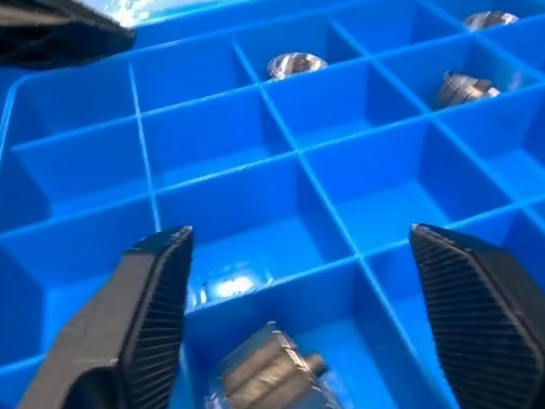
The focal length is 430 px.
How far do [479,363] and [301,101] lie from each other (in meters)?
0.15

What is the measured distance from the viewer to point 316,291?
0.13 m

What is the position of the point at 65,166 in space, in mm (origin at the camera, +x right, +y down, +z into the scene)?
(-89, -16, 179)

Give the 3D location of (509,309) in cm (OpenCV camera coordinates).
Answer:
(3.7, 1.6, 6.9)

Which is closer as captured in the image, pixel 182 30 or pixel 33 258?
pixel 33 258

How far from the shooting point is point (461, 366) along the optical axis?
0.270 feet

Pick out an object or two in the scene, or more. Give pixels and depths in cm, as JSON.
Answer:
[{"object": "metal roller", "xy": [274, 401], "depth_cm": 11.2}]

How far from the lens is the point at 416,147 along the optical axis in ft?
0.58

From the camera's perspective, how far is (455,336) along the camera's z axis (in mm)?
84

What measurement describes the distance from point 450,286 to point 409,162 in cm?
10.3

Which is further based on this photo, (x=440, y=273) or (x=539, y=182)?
(x=539, y=182)

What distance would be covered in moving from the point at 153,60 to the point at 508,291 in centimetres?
19.0

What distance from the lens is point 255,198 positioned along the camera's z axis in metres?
0.17

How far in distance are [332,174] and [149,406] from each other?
0.12 m

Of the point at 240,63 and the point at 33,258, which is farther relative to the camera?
the point at 240,63

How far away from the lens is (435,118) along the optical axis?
0.17 m

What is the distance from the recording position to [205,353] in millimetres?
134

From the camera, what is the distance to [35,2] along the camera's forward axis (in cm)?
10.5
